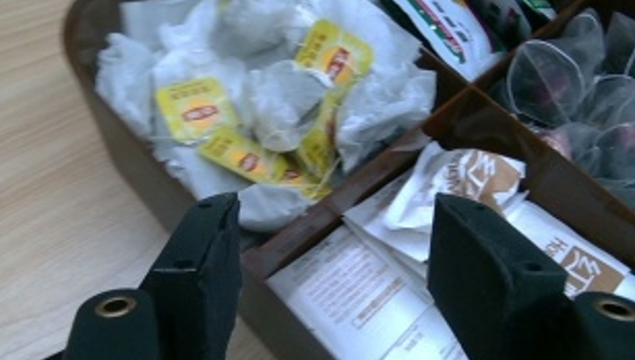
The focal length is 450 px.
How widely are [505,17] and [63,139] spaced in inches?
9.04

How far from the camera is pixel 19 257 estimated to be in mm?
174

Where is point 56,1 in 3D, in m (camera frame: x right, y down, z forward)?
(-0.148, -0.101, 0.250)

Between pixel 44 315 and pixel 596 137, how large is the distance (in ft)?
0.798

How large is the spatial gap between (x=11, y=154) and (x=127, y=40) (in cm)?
7.6

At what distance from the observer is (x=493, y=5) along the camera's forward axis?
24.3cm

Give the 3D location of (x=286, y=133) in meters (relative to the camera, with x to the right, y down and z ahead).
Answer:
(-0.012, -0.017, 0.167)

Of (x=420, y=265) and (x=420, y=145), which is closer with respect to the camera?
(x=420, y=265)

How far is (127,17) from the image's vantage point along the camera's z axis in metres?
0.191

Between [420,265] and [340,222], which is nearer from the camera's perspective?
[420,265]

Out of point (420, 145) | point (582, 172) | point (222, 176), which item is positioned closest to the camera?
point (222, 176)

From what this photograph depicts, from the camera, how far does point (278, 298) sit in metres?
0.123

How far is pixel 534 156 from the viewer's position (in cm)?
19.1

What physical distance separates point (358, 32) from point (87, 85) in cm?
11.4

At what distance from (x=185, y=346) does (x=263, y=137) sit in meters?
0.109

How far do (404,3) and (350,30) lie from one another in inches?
1.11

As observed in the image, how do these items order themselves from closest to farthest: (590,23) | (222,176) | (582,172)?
(222,176) → (582,172) → (590,23)

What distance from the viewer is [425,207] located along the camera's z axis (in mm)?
188

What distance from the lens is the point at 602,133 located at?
20.5 cm

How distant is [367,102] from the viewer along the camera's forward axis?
0.181m

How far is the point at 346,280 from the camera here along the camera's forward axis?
0.573 feet

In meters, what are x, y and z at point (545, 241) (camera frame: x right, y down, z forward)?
(0.090, 0.024, 0.182)

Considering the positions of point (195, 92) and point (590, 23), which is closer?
point (195, 92)
